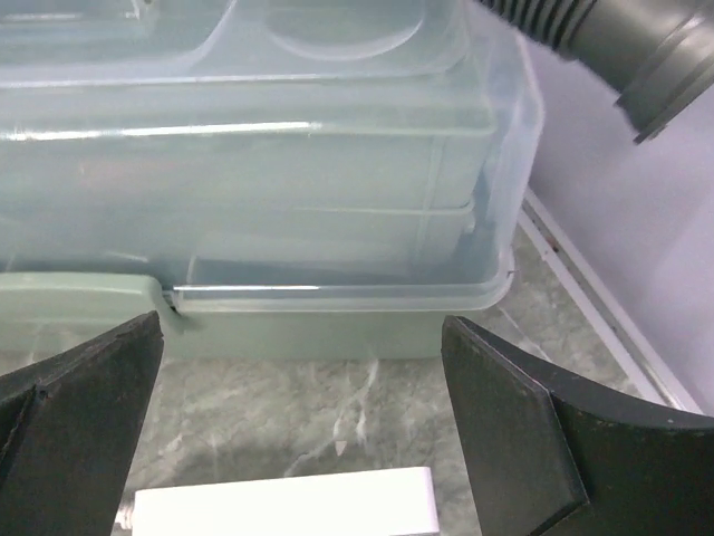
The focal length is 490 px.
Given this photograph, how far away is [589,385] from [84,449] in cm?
10.3

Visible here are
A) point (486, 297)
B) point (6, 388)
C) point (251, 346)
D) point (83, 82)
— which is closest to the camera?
point (6, 388)

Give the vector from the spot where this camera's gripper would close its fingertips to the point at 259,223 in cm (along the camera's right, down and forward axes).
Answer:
(-2.8, -3.8, 7.2)

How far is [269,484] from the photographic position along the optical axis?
251 millimetres

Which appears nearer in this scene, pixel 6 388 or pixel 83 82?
pixel 6 388

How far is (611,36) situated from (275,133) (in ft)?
0.380

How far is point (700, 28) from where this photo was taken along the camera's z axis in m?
0.144

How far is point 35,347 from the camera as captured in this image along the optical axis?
1.061 ft

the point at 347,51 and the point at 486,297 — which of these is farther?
the point at 486,297

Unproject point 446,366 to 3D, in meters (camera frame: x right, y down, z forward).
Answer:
(0.026, 0.029, 0.144)

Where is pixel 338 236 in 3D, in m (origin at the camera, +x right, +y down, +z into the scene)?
(-0.009, -0.015, 0.229)

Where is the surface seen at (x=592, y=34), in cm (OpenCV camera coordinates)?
(7.5, -7.4, 15.9)

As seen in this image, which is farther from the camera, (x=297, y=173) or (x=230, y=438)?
(x=230, y=438)

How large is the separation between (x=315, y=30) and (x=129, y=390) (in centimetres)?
15.4

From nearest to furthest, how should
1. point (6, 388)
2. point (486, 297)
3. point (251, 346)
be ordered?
point (6, 388)
point (486, 297)
point (251, 346)

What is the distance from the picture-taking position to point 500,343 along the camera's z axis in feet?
0.389

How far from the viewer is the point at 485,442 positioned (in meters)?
0.113

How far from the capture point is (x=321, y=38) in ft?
0.632

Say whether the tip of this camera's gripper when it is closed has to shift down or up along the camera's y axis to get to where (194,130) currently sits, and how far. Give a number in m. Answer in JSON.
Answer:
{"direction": "up", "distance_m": 0.071}

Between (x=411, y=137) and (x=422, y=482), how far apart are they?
0.174 meters

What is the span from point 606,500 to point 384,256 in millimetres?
178

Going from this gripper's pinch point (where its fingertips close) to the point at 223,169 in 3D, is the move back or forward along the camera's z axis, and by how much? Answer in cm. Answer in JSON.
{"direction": "forward", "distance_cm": 4.7}

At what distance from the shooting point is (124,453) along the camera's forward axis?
4.71 inches

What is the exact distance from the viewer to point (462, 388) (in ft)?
0.421

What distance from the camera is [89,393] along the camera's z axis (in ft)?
0.332

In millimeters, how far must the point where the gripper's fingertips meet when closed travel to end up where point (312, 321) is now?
110

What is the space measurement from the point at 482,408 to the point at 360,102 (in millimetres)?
117
